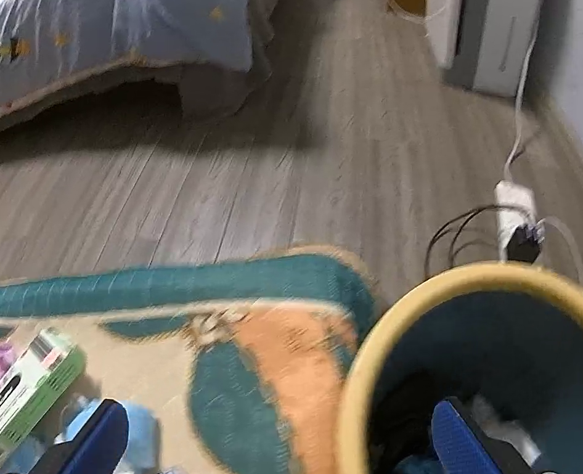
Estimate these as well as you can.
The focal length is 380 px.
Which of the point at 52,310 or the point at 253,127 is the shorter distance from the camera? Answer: The point at 52,310
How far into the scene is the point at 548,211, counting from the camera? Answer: Approx. 64.6 cm
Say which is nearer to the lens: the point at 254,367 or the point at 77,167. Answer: The point at 254,367
